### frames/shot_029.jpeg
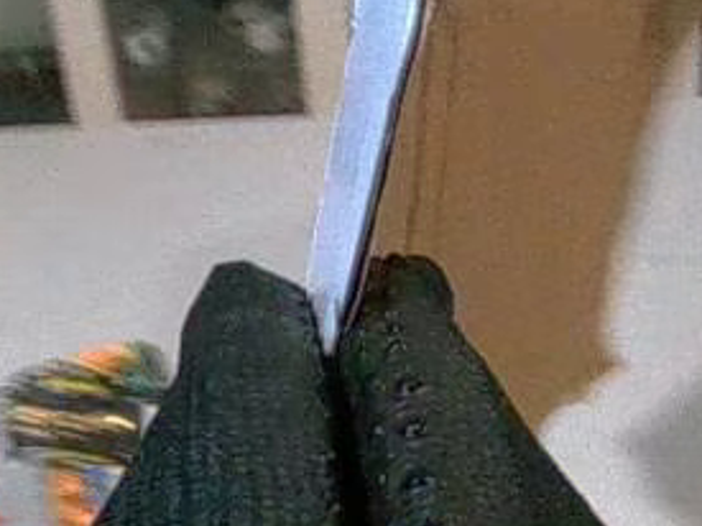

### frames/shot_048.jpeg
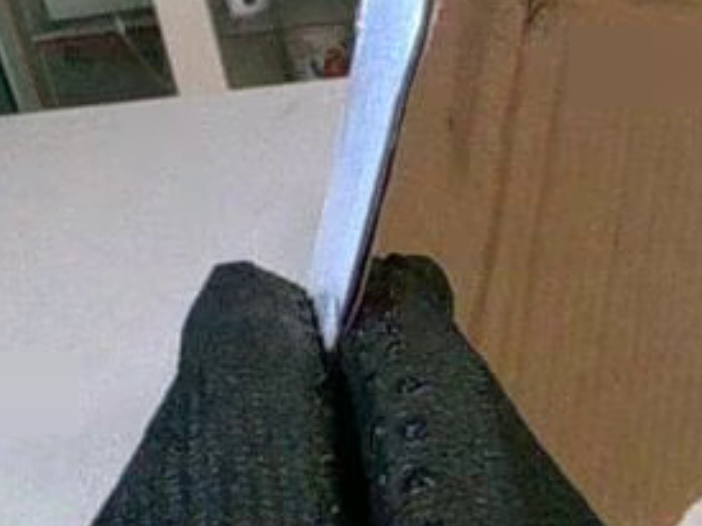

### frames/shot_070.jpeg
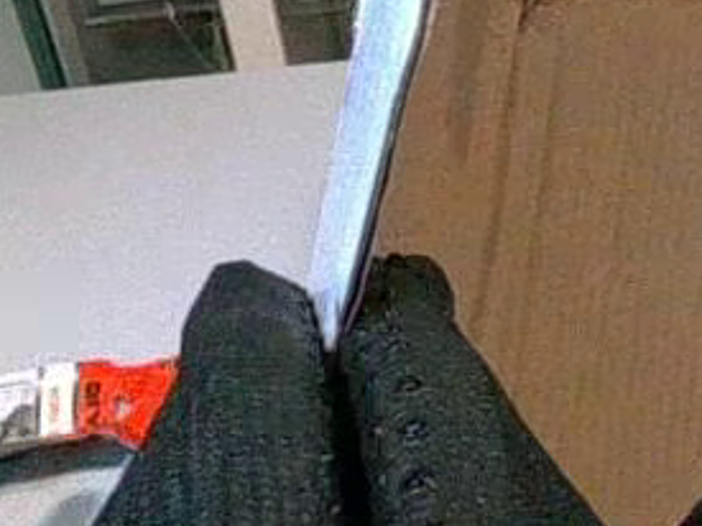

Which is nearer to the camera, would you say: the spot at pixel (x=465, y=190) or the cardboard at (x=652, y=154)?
spot at pixel (x=465, y=190)
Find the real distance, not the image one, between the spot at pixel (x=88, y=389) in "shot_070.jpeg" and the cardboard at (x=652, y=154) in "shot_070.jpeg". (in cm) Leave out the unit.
21.4
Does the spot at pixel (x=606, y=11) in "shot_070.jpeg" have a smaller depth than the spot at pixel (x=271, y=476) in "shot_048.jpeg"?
no
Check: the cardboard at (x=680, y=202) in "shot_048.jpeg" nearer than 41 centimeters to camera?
yes
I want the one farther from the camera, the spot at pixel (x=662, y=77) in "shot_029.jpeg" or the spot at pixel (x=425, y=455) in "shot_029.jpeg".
spot at pixel (x=662, y=77) in "shot_029.jpeg"
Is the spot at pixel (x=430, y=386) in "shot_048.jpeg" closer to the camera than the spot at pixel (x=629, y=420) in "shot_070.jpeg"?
yes
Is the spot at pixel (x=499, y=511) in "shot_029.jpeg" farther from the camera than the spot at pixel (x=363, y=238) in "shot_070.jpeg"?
no
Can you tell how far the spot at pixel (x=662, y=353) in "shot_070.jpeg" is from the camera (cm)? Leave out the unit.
18.6
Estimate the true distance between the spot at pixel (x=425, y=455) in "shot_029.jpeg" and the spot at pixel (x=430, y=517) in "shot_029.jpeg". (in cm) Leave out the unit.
0.5
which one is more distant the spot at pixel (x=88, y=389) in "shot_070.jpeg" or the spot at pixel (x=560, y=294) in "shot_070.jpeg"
spot at pixel (x=88, y=389) in "shot_070.jpeg"
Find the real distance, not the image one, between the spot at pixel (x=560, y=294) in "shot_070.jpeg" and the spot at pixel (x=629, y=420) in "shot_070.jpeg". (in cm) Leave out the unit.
4.3
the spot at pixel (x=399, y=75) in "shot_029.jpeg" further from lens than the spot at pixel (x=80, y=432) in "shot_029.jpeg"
no
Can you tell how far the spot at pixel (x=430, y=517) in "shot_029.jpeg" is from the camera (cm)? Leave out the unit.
6.4
